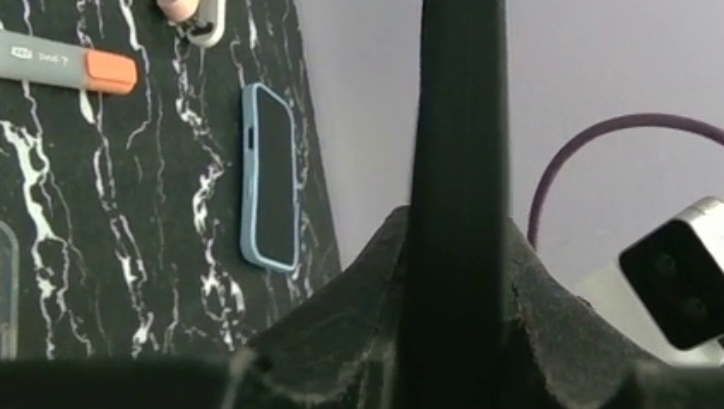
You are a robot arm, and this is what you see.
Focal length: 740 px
Which is more close to camera, the surface at <31, 12> or the surface at <182, 346>? The surface at <31, 12>.
From where the camera stands, is the surface at <115, 252> or the surface at <392, 375> closer? The surface at <392, 375>.
Depth of the surface at <183, 117> from the viewer? Round it. About 54 cm.
Can you measure the surface at <182, 346> to the surface at <183, 117>? Round it. About 16 cm.
